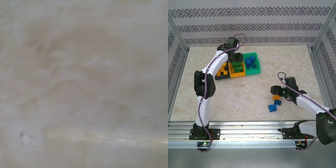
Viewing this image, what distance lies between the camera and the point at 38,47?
0.194m

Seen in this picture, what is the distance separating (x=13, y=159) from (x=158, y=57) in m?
0.126

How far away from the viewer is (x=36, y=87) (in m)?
0.187

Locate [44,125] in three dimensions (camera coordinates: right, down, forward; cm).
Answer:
(-2.8, 3.0, 17.8)

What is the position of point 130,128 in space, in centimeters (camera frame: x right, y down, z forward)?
(2.8, 2.7, 14.8)

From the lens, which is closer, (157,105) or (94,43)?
(157,105)

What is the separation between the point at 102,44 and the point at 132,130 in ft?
0.197

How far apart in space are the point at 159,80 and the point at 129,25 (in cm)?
4.1

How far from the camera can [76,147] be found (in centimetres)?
16.3

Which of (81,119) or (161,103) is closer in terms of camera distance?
(161,103)

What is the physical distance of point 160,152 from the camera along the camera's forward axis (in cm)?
13.8

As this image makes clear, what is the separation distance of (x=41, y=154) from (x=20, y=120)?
32 millimetres

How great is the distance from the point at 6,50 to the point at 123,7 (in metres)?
0.101

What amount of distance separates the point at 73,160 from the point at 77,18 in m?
0.098

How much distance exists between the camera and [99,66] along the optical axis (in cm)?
16.6

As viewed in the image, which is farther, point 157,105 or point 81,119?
point 81,119

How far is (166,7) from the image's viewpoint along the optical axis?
0.501ft

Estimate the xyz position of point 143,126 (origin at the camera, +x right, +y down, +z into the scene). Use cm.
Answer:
(3.5, 2.5, 14.5)

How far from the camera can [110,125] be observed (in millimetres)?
155

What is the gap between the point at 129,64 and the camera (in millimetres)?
156

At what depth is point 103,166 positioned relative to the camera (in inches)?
5.97
